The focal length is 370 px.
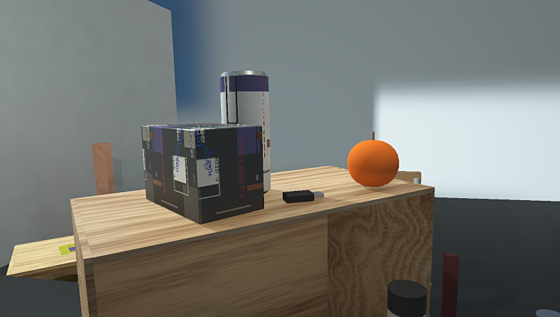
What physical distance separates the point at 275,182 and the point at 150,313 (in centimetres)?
22.7

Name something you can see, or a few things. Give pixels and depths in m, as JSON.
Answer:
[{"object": "box", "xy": [204, 169], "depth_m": 0.308}, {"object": "plug", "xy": [301, 196], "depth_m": 0.373}]

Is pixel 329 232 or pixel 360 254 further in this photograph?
pixel 329 232

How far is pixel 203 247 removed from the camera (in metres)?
0.49

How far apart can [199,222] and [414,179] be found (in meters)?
1.66

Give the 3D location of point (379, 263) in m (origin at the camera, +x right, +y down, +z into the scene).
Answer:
(0.137, 0.144, 0.511)

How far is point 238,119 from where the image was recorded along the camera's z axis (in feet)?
1.27

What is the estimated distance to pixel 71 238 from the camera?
128.1 cm

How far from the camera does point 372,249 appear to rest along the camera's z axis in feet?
1.71

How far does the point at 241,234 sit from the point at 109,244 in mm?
264

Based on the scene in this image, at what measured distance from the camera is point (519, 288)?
2364 millimetres

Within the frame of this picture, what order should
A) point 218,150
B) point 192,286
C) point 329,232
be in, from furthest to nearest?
1. point 329,232
2. point 192,286
3. point 218,150

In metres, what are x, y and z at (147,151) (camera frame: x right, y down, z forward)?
(-0.136, -0.007, 0.382)

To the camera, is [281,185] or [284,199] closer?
[284,199]

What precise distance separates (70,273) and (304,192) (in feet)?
3.42

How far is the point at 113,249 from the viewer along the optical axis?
25.9 cm

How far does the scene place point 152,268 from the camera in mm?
460

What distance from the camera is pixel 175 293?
0.48 meters
